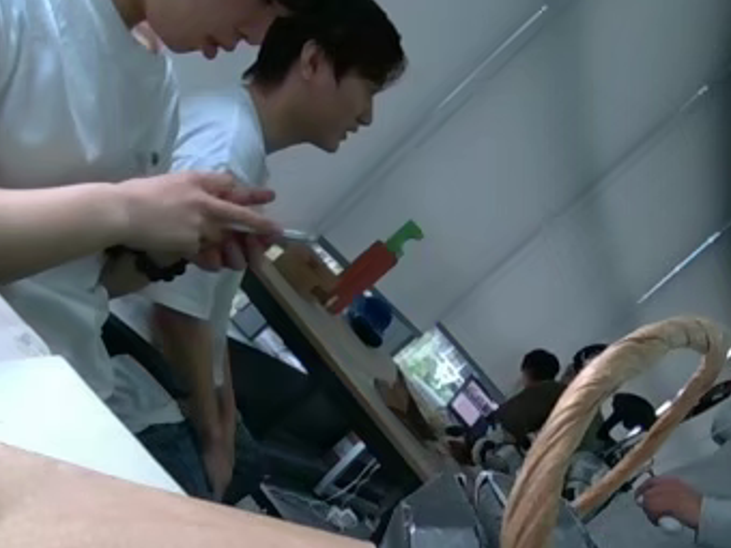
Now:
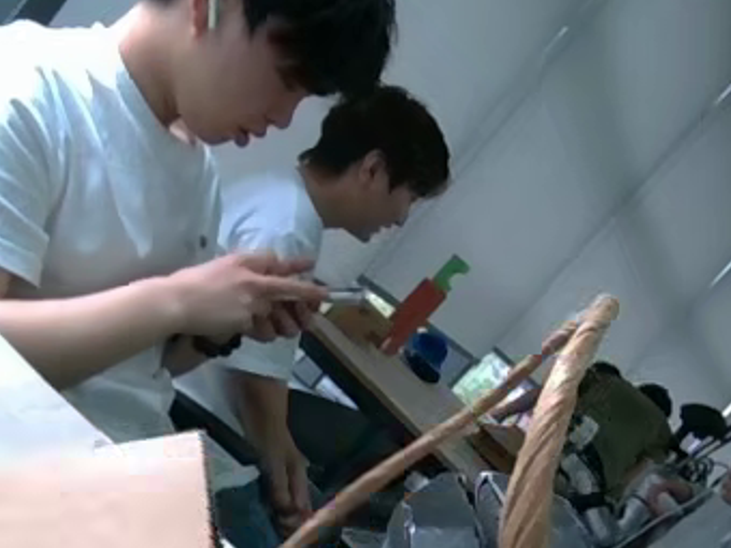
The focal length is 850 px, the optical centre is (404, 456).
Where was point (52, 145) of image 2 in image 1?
[4, 22]
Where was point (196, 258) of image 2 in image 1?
[147, 172]
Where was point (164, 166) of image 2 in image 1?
[122, 69]
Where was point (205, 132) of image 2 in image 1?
[171, 37]
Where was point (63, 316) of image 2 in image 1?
[0, 206]
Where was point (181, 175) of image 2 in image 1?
[140, 81]
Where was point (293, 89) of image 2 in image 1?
[271, 4]
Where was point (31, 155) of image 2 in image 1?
out of view
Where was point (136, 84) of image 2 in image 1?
out of view
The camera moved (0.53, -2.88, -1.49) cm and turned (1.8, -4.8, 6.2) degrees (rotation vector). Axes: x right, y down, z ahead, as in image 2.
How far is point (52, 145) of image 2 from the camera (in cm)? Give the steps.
Same point in image 1: (4, 22)
Lens distortion: too large to triangulate
Estimated depth ~ 79.5 cm
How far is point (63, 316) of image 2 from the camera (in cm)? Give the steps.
Same point in image 1: (0, 206)
Lens distortion: small
Corrected for the turn = (0, 206) rotated by (-1.8, 4.8, -6.2) degrees = (65, 282)
Shift in y = 282 - 316 = -34 px
Pixels from centre = 282 - 456 = -174 px
Depth = (focal length * move down - pixels from centre * move ahead) / shift = (850 * (-2.88) - (-174) * (-1.49)) / (-34) = (-2448 - 259.26) / (-34) = -2707.26 / (-34) = 79.6 cm
